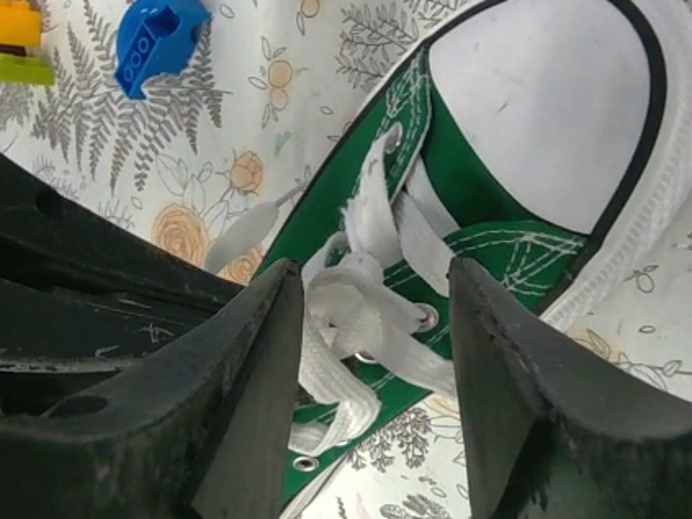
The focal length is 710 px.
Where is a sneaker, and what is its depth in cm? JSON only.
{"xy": [517, 154], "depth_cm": 17.7}
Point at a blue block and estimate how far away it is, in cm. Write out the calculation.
Position in the image: (166, 17)
Edges: (132, 5), (180, 71)
Size in pixels = √((180 - 132)² + (71 - 5)²) = 82 px
Real size ≈ 3.7 cm
Depth = focal length × real size / size in pixels = 710 × 3.7 / 82 = 32.0 cm
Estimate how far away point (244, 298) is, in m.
0.118
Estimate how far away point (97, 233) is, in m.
0.158
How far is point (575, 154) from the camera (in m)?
0.172
